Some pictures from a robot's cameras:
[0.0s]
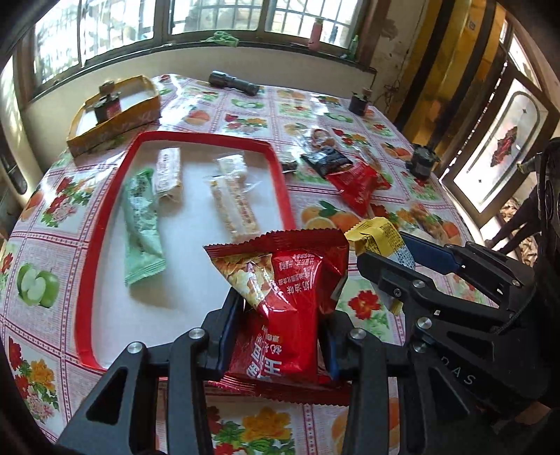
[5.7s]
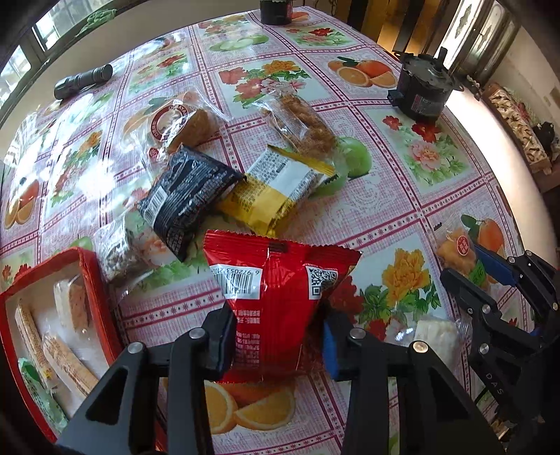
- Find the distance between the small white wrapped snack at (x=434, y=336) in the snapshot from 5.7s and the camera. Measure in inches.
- 4.0 in
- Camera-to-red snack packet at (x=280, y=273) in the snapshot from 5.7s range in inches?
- 3.3 in
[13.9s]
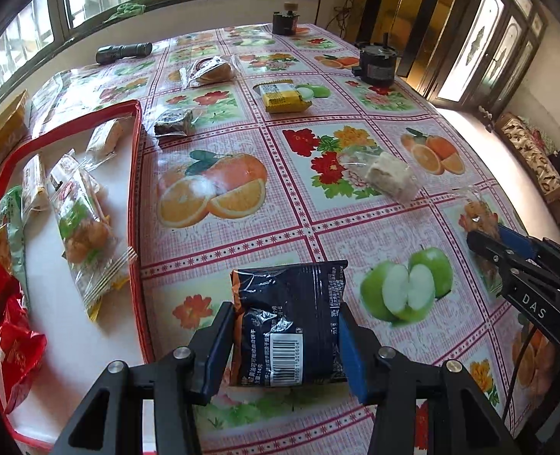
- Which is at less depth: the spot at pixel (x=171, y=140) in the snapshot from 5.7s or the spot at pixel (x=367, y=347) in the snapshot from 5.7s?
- the spot at pixel (x=367, y=347) in the snapshot from 5.7s
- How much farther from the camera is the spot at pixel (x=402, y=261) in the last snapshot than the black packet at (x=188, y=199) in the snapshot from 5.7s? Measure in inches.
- 1.5 in
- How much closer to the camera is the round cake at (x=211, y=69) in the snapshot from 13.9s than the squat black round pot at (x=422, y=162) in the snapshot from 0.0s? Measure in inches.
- 4.2 in
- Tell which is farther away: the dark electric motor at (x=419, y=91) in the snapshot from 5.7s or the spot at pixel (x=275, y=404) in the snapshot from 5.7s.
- the dark electric motor at (x=419, y=91) in the snapshot from 5.7s
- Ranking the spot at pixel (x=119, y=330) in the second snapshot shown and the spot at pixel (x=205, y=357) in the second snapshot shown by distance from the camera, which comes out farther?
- the spot at pixel (x=119, y=330) in the second snapshot shown
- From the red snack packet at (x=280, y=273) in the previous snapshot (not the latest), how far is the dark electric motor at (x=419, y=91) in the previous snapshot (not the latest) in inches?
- 8.0 in
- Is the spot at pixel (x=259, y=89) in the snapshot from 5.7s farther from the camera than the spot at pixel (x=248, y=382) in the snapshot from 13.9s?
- yes
